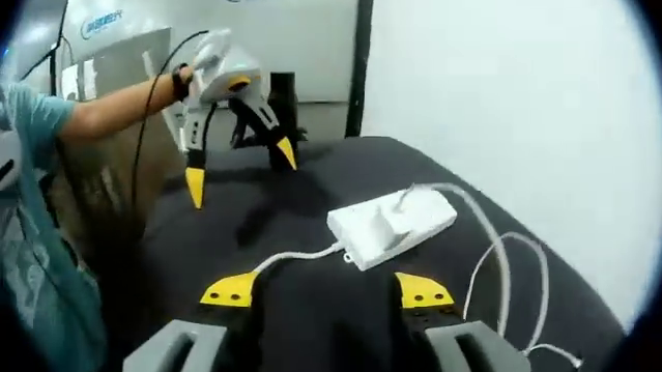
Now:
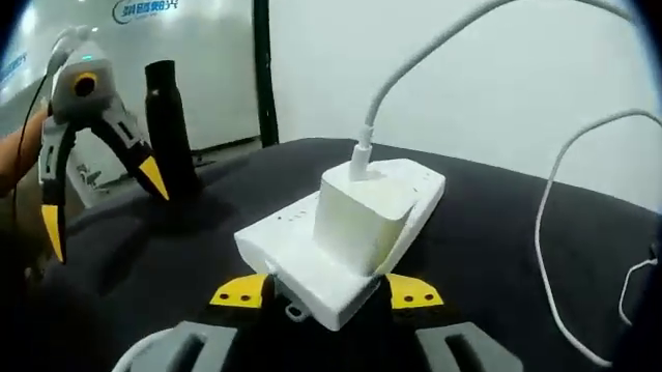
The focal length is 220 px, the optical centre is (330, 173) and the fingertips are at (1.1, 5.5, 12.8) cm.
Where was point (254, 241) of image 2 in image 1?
[338, 220]
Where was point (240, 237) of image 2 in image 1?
[331, 215]
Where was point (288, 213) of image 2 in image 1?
[359, 209]
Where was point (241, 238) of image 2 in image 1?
[331, 216]
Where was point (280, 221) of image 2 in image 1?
[353, 213]
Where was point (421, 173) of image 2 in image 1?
[441, 206]
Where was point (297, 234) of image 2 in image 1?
[360, 225]
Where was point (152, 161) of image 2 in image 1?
[287, 140]
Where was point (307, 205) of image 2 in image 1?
[370, 208]
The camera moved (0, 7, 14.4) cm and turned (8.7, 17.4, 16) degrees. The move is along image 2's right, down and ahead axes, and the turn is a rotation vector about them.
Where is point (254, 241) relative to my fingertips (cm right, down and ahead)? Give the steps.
Match in image 1: (338, 220)
Lens distortion: too large to triangulate
Depth: about 13.4 cm
Right of the camera: about -5.0 cm
Down from the camera: about 4.5 cm
From the fingertips = (right, down, depth) - fingertips = (-5.0, 4.5, 13.4) - (1.1, 5.5, 12.8) = (-6.1, -1.0, 0.6) cm
Between the fingers? no
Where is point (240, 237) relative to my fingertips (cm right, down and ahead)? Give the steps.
Match in image 1: (331, 215)
Lens distortion: too large to triangulate
Depth: about 14.5 cm
Right of the camera: about -6.5 cm
Down from the camera: about 4.6 cm
From the fingertips = (right, down, depth) - fingertips = (-6.5, 4.6, 14.5) - (1.1, 5.5, 12.8) = (-7.6, -0.9, 1.7) cm
Between the fingers? no
